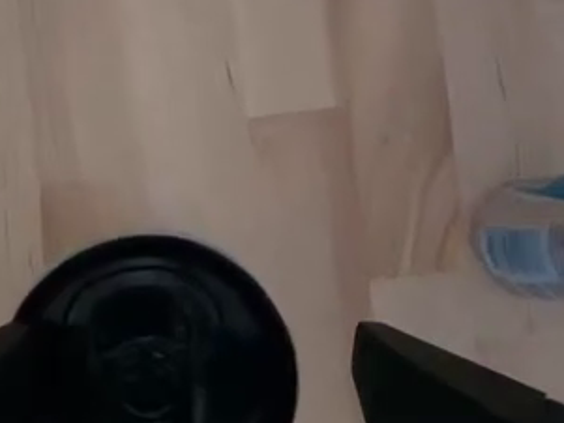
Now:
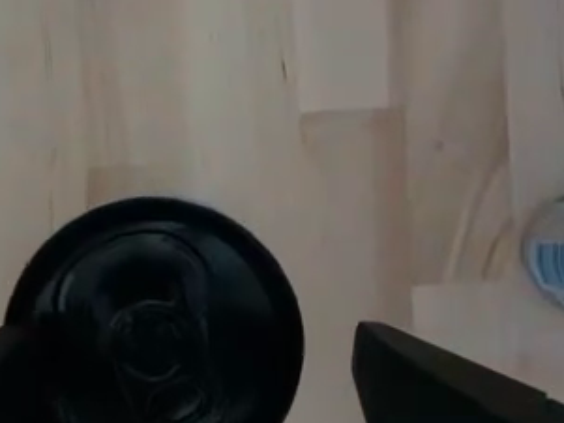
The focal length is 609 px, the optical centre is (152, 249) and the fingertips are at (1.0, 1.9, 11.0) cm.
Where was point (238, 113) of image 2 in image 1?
[187, 122]
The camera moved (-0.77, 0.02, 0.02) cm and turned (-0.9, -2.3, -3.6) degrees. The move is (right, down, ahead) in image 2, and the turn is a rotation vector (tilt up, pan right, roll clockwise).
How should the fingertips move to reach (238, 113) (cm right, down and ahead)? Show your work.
Match in image 1: (187, 122)
Lens distortion: small
Without the rotation = (187, 122) rotated by (0.9, 2.3, 3.6) degrees = (220, 115)
Parallax in x = 220 − 238 = -18 px
Pixels from centre = 220 − 152 = 68 px
Depth = (focal length × move right − pixels from centre × move ahead) ÷ parallax = (609 × (-0.77) − 68 × 0.02) ÷ (-18) = (-468.93 − 1.36) ÷ (-18) = -470.29 ÷ (-18) = 26.1 cm
Right of the camera = (x − centre x) × depth ÷ focal length = (238 − 152) × 26.1 ÷ 609 = 3.7 cm
Down from the camera = (y − centre y) × depth ÷ focal length = (113 − 249) × 26.1 ÷ 609 = -5.8 cm
Offset = (right, down, depth) − fingertips = (3.7, -5.8, 26.1) − (1.0, 1.9, 11.0) = (2.7, -7.7, 15.1) cm
Is that point where the fingertips would close? no
